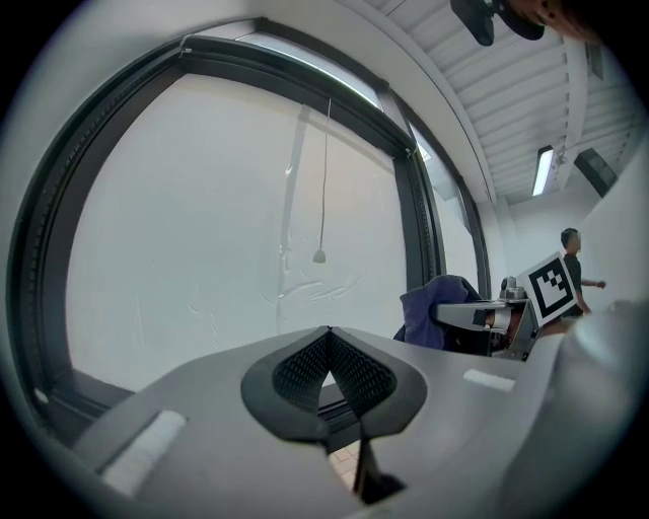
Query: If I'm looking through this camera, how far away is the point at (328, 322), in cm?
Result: 28.7 centimetres.
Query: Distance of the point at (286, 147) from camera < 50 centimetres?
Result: Yes.
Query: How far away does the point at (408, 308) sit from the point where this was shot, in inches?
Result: 7.2 inches.
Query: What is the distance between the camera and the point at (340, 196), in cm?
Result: 35.9 centimetres.
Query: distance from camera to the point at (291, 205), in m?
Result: 0.288 metres.
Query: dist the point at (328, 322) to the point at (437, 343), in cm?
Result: 19.2 centimetres.
